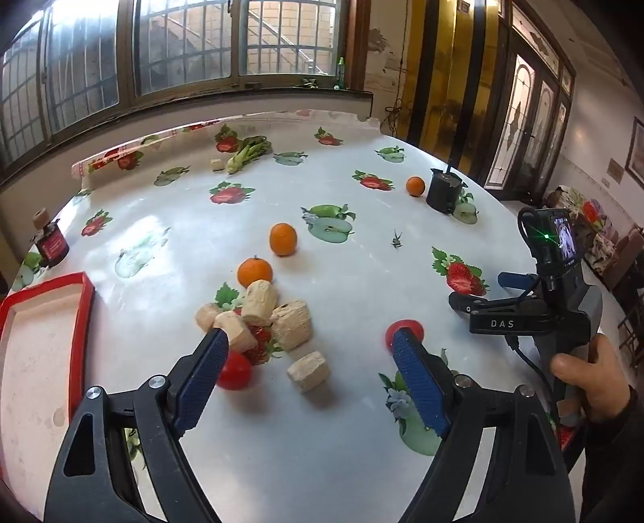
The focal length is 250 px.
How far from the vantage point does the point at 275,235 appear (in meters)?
0.263

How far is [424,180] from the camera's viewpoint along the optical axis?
1.531ft

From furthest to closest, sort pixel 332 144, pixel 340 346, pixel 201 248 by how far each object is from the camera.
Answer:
pixel 332 144 > pixel 201 248 > pixel 340 346

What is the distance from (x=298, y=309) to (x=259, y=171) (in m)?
0.350

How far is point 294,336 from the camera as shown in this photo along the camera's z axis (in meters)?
0.185

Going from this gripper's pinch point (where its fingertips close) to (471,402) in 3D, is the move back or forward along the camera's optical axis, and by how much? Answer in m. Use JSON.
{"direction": "back", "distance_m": 0.073}

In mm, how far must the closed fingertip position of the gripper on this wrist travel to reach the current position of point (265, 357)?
82

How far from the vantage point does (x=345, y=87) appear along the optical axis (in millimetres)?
1155

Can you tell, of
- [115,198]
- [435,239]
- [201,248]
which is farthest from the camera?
[115,198]

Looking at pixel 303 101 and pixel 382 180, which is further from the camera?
pixel 303 101

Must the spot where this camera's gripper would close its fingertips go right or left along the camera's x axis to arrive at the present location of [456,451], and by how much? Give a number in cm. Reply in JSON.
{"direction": "right", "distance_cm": 3.8}

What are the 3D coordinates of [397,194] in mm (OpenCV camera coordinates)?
(159, -126, 417)

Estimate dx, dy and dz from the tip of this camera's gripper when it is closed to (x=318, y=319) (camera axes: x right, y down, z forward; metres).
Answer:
(0.008, 0.016, 0.092)

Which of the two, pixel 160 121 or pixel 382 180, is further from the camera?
pixel 160 121

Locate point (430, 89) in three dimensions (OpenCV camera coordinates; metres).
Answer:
(0.684, -0.989, 1.020)

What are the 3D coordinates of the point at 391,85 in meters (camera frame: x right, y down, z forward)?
(0.499, -1.086, 1.163)

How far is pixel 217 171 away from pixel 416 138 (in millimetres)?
1308

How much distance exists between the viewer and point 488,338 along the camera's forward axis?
204 mm

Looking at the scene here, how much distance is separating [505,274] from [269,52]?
1.567 m

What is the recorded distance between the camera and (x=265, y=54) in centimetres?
104.9

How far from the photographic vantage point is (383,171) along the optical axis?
1.606 feet

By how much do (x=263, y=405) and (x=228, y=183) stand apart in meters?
0.374

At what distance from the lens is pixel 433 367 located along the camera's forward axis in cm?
7.8

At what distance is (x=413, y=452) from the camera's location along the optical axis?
5.25 inches

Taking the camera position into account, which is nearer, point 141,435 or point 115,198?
point 141,435

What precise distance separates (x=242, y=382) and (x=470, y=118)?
1622 mm

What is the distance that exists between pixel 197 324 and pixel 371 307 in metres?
0.162
